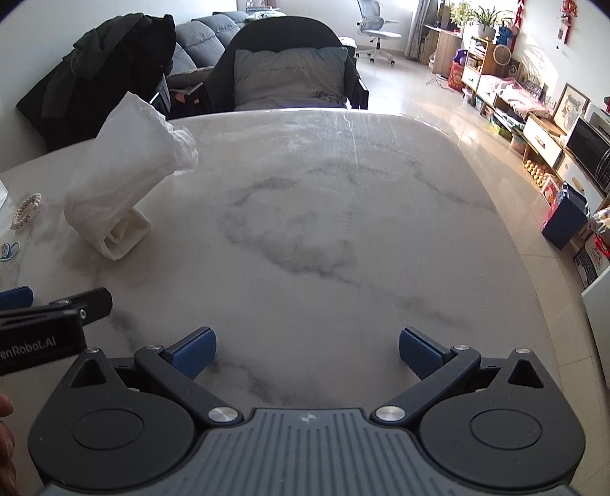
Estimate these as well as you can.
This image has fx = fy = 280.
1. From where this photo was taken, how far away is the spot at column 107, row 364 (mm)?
Roughly 68 mm from the viewpoint.
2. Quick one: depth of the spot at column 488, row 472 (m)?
Around 0.033 m.
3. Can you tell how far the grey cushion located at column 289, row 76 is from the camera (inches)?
The grey cushion located at column 289, row 76 sits about 31.5 in away.
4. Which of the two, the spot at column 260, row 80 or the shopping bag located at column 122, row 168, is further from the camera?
The spot at column 260, row 80 sits farther back.
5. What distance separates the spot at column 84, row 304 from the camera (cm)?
Looks like 11.4 cm.
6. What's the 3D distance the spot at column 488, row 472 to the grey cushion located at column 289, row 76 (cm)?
Estimated: 102.0 cm.
